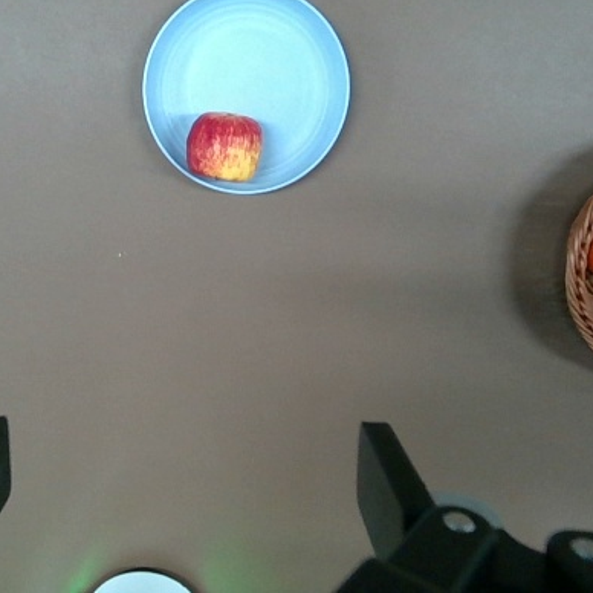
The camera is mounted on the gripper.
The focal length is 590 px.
Which of the apple or the plate at column 249, row 51 could be photographed in full against the smaller backdrop? Return JSON. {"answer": "the apple"}
If a lidar swept both from the same distance, which of the apple or the plate at column 249, row 51 would it hit with fewer beams? Return JSON. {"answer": "the apple"}
